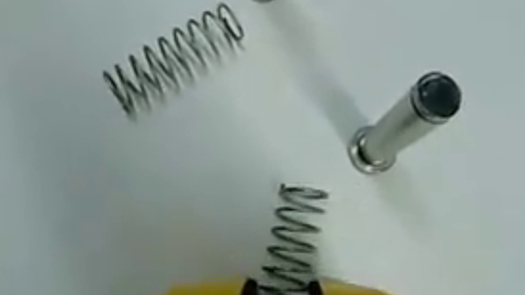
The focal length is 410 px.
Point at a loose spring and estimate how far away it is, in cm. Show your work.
Pixel: (177, 62)
Opposite edges: (116, 95), (239, 21)
Apparent span = sqrt((239 - 116)**2 + (95 - 21)**2) = 144 px
Physical span ~ 5.5 cm
Depth = focal length * physical span / apparent span = 410 * 5.5 / 144 = 15.7 cm
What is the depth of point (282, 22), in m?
0.156
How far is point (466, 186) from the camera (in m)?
0.137
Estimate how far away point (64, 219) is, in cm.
12.8
